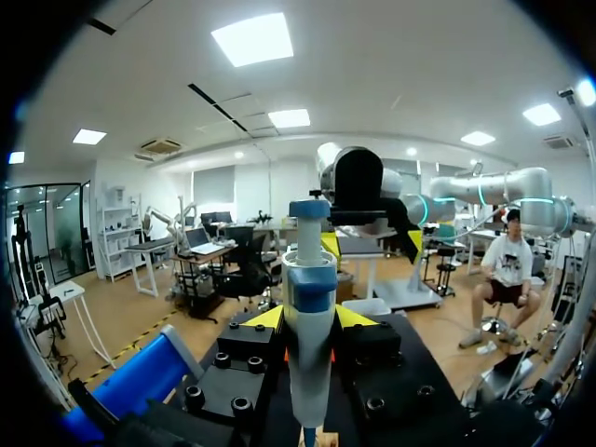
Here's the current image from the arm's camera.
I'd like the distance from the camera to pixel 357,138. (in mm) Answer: 3494mm
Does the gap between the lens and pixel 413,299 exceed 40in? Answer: yes
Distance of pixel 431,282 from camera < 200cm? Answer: no
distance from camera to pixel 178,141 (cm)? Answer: 293.1cm
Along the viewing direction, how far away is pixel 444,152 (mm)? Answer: 3641mm
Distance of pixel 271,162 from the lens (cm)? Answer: 508.0cm
